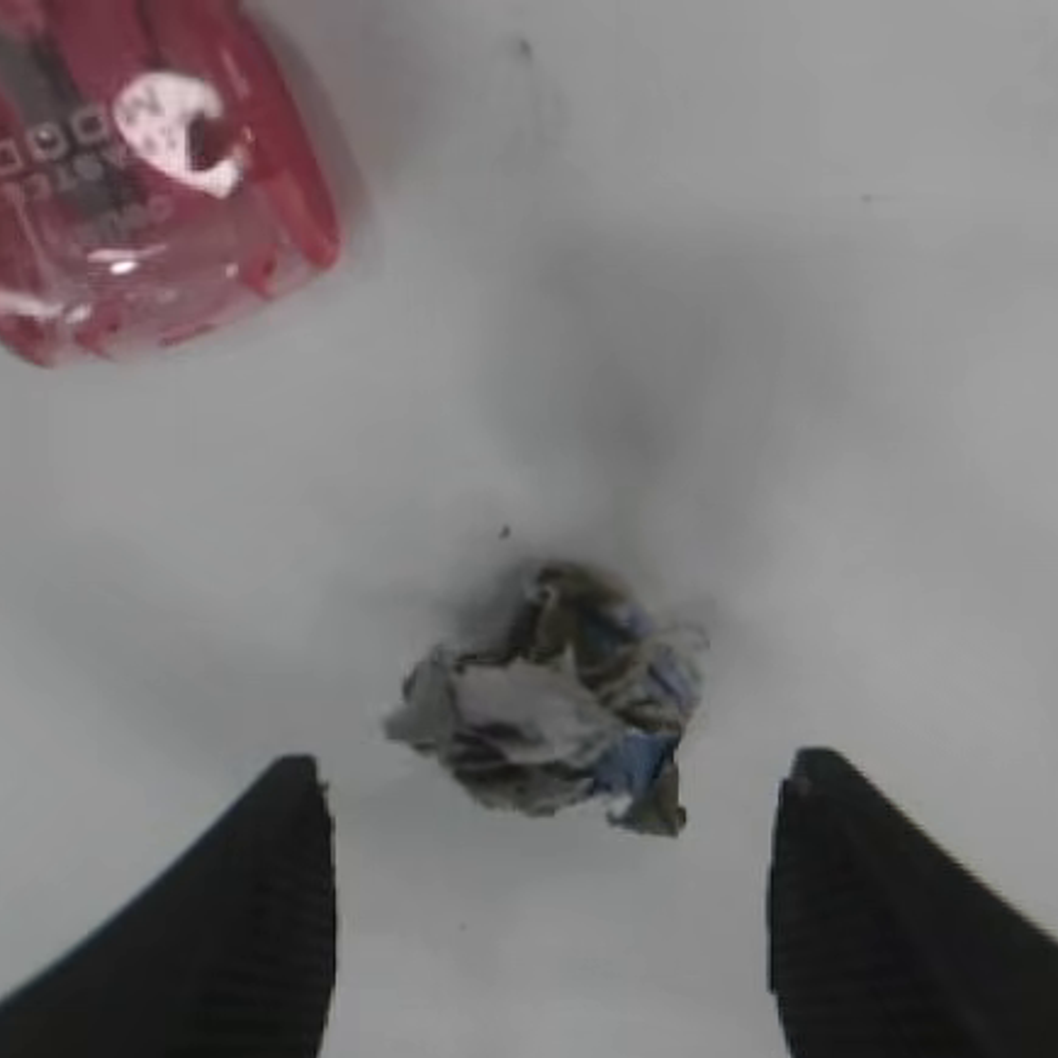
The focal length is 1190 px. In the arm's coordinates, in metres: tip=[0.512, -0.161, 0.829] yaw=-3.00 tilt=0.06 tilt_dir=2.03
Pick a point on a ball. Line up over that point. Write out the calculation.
Ball: at (550, 711)
Where the gripper would land: (544, 734)
Error right in the image ~ 0.001 m
Error up in the image ~ 0.004 m
Image right, in the arm's axes = (cos(yaw), sin(yaw)) = (cos(-3.00), sin(-3.00)) = (-0.990, -0.141)
Image up, in the arm's axes = (-sin(yaw), cos(yaw)) = (0.141, -0.990)
Move = error right * image right + error up * image up = 0.001 * (-0.990, -0.141) + 0.004 * (0.141, -0.990) = (0.000, -0.004) m
Target = tip + move = (0.512, -0.161) + (0.000, -0.004) = (0.512, -0.165) m
Length of the move = sqrt(0.000**2 + (-0.004)**2) = 0.004 m
Lined up before moving (within 0.02 m)? 0.004 < 0.02, so yes
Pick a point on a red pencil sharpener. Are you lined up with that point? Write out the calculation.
Red pencil sharpener: at (120, 171)
Where the gripper would land: (544, 734)
Error right in the image ~ -0.041 m
Error up in the image ~ 0.055 m
Image right, in the arm's axes = (cos(yaw), sin(yaw)) = (cos(-3.00), sin(-3.00)) = (-0.990, -0.141)
Image up, in the arm's axes = (-sin(yaw), cos(yaw)) = (0.141, -0.990)
Move = error right * image right + error up * image up = -0.041 * (-0.990, -0.141) + 0.055 * (0.141, -0.990) = (0.048, -0.049) m
Target = tip + move = (0.512, -0.161) + (0.048, -0.049) = (0.560, -0.210) m
Length of the move = sqrt(0.048**2 + (-0.049)**2) = 0.069 m
Lined up (within 0.02 m)? 0.069 >= 0.02, so no
